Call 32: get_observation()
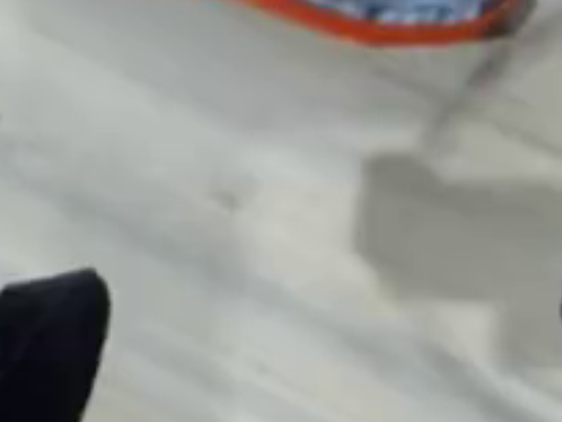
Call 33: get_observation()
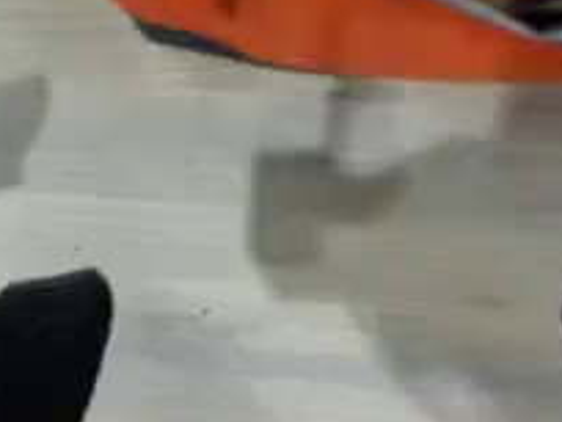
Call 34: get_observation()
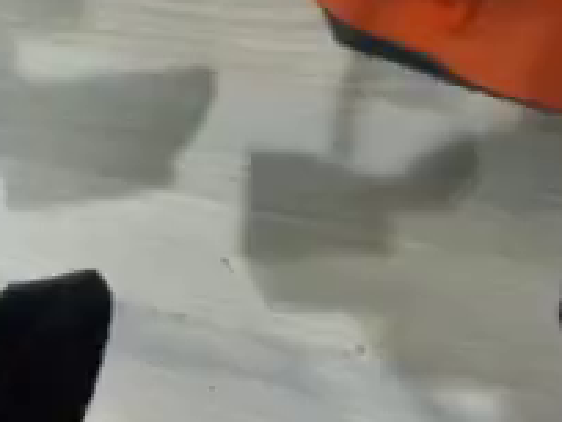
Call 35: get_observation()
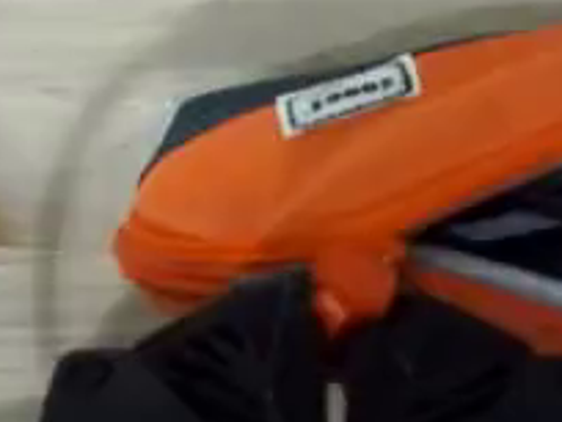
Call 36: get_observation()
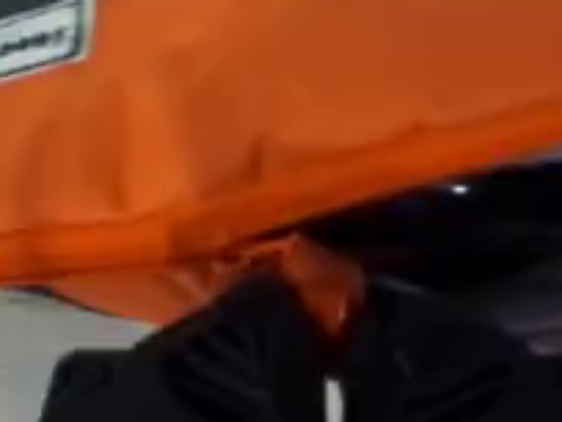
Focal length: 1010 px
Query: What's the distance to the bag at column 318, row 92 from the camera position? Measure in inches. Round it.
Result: Roughly 8 inches from the viewpoint.
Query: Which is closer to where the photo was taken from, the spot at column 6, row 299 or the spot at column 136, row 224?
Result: The spot at column 136, row 224 is the nearer one.
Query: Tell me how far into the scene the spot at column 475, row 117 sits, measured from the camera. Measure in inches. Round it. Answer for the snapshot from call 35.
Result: The spot at column 475, row 117 sits about 8 inches away.
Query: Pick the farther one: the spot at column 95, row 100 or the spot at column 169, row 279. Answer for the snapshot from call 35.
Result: The spot at column 95, row 100, by depth.
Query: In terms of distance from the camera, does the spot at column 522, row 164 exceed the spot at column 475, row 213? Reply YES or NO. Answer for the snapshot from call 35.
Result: NO
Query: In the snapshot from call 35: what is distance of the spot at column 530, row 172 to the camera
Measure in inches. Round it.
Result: It's about 8 inches away.
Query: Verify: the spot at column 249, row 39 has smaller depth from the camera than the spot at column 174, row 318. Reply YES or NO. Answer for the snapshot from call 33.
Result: YES
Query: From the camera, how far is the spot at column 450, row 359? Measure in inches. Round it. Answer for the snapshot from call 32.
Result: It's 17 inches away.
